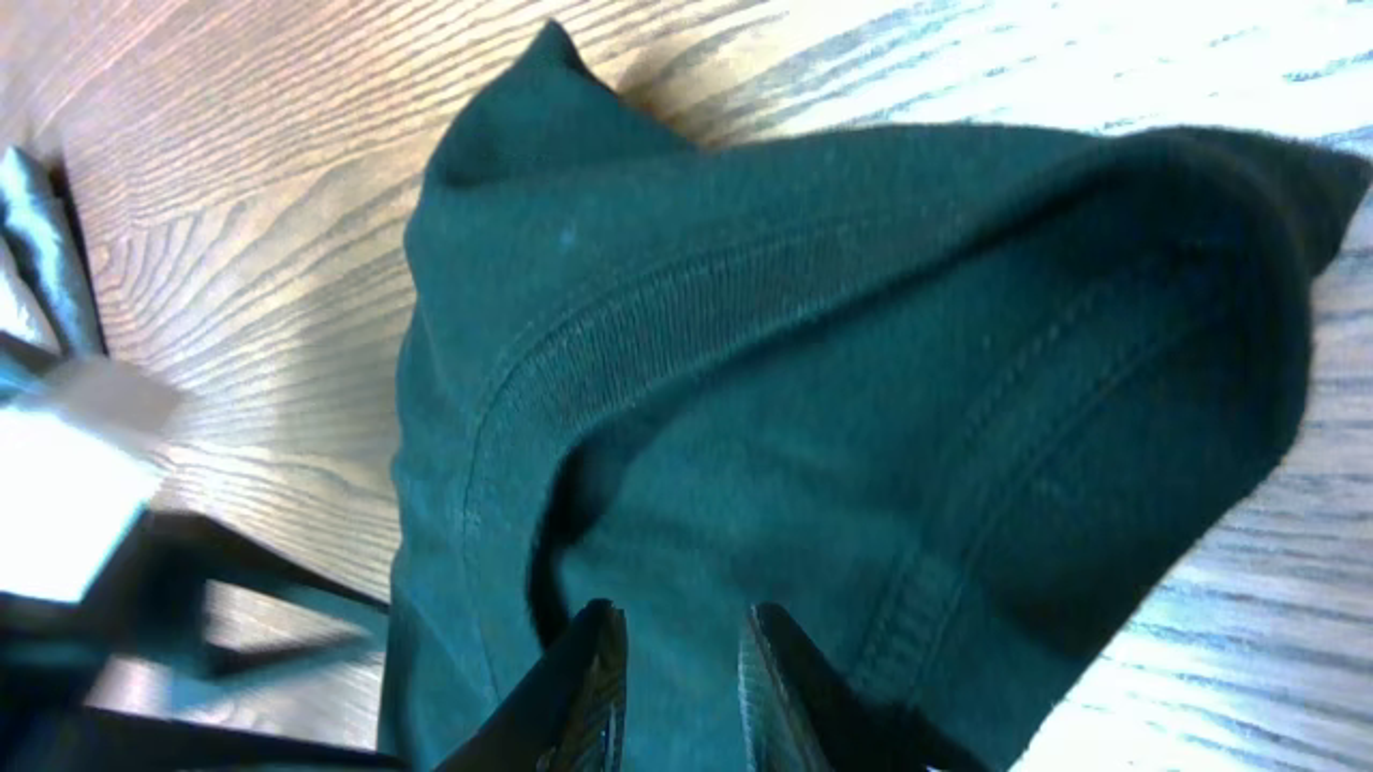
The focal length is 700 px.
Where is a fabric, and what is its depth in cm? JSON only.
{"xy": [865, 376], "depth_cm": 14.6}
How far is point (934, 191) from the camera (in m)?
0.14
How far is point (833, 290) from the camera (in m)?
0.14
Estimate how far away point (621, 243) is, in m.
0.16
